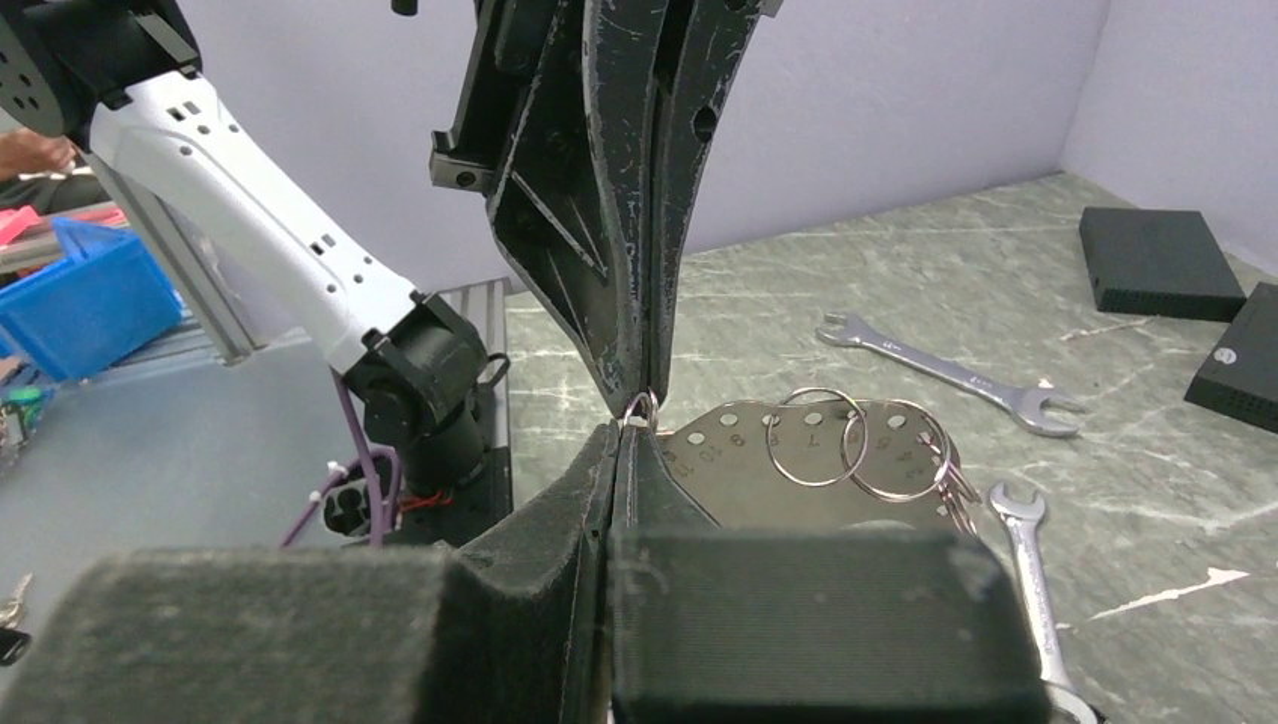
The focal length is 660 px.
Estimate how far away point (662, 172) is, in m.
0.17
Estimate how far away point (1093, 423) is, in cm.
48.5
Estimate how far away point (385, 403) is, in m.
0.43
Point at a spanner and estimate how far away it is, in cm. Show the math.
Location: (1022, 400)
Edges: (819, 328), (1043, 410)
Span in pixels = sqrt((1043 - 819)**2 + (410 - 328)**2) = 239 px
True span ~ 19.3 cm
Depth = focal length * true span / span in pixels = 660 * 19.3 / 239 = 53.3 cm
